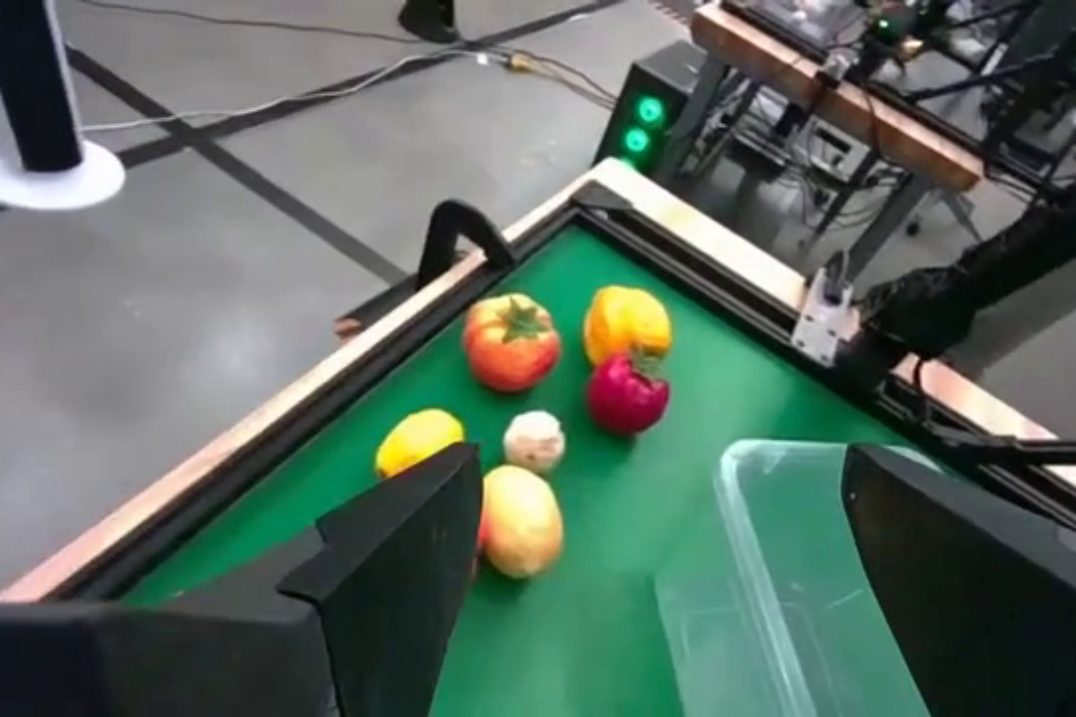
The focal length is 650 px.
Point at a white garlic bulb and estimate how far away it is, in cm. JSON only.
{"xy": [535, 435], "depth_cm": 48.0}
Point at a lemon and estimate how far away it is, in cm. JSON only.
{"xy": [429, 431], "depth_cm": 44.5}
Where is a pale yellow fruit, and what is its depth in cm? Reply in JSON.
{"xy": [521, 506], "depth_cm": 42.5}
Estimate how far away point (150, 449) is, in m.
1.245
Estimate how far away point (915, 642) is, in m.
0.087
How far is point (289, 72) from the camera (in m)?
2.229
